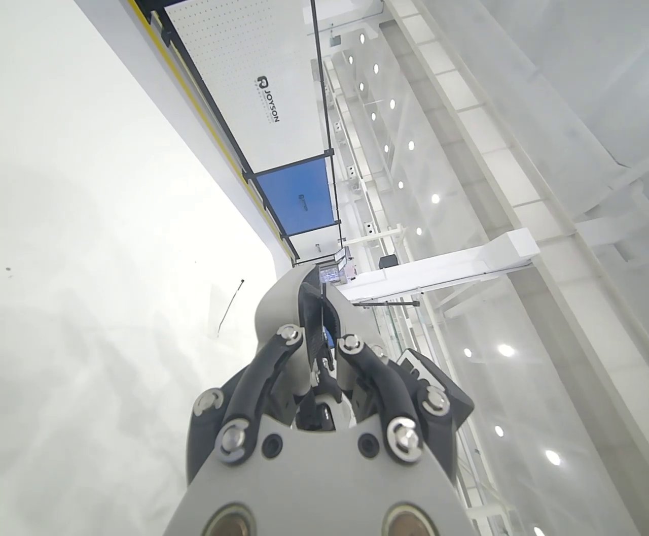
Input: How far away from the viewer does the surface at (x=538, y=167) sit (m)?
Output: I'd estimate 2.672 meters.
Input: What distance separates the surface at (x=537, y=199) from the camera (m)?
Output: About 2.753 meters.
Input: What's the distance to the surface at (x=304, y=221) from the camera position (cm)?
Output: Roughly 263.1 centimeters.
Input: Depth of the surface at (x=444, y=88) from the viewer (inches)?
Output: Looks like 132.4 inches.
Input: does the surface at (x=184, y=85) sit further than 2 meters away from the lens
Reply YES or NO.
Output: NO
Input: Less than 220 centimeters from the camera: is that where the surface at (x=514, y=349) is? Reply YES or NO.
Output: NO
